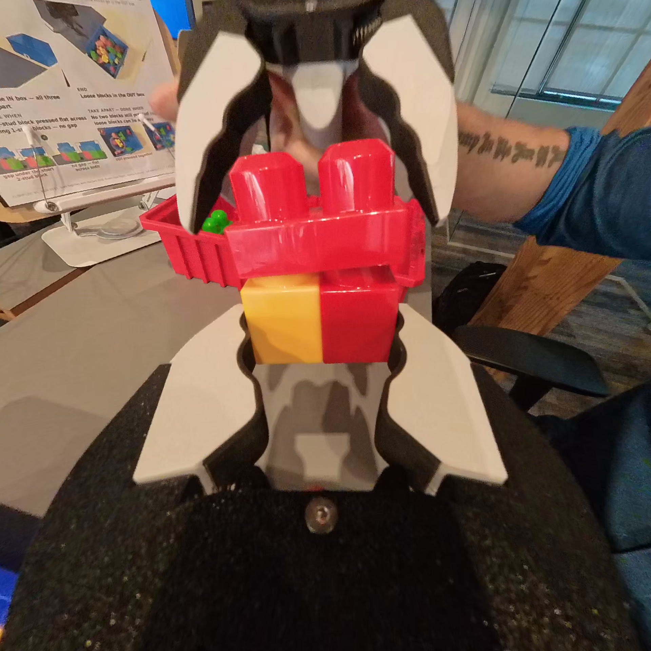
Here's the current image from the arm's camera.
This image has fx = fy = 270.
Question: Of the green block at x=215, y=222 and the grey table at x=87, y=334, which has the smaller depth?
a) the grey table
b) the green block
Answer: a

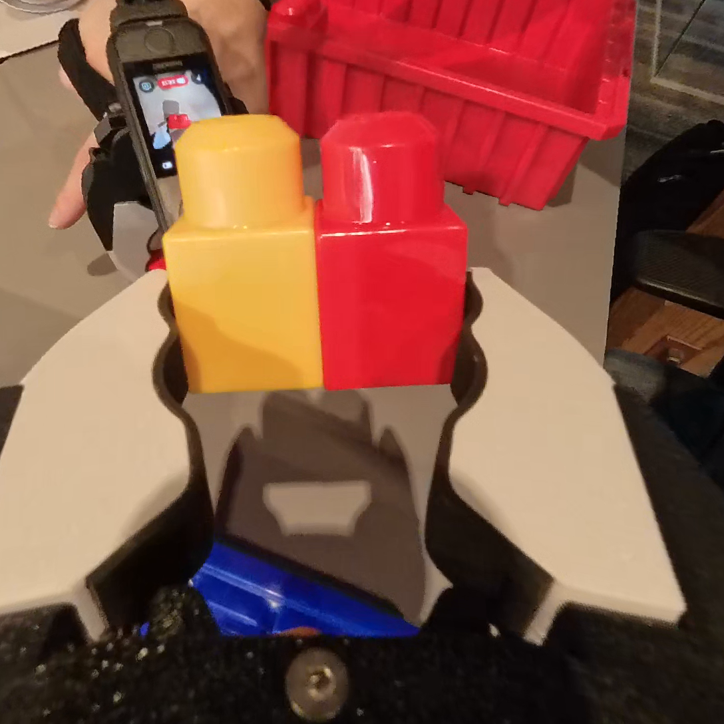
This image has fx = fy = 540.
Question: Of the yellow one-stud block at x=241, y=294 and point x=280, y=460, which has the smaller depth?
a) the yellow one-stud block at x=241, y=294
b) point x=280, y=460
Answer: a

